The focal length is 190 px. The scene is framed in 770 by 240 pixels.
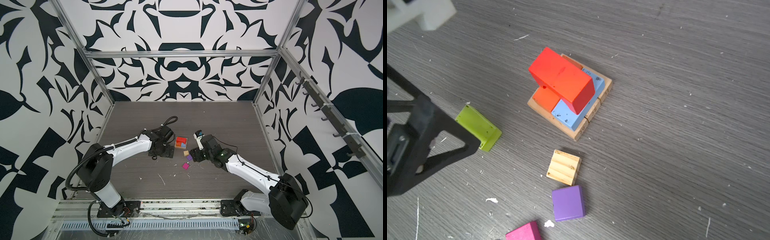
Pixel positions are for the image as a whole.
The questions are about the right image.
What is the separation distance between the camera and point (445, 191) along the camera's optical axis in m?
0.24

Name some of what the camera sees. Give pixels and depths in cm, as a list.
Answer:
- tan cube (564,167): 20.2 cm
- wood block tower (570,91): 17.8 cm

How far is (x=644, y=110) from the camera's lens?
220mm

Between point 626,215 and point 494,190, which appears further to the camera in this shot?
point 494,190

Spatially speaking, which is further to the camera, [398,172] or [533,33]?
[533,33]

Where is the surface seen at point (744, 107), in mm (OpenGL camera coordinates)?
(169, 11, -200)

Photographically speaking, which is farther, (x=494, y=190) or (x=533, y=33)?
(x=533, y=33)

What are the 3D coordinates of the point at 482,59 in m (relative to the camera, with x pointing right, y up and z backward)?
(-0.144, 0.082, -0.296)

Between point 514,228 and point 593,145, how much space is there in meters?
0.12

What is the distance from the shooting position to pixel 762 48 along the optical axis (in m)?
0.22

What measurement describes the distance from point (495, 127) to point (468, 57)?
0.442ft

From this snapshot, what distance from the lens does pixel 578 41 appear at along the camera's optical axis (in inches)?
10.64

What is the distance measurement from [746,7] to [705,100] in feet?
0.40

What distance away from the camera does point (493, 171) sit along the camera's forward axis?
0.23 metres

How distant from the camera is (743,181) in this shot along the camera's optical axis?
177 millimetres

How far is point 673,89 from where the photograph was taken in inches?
8.72

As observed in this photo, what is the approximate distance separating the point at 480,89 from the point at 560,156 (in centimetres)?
16.0

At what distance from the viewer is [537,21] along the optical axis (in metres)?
0.30
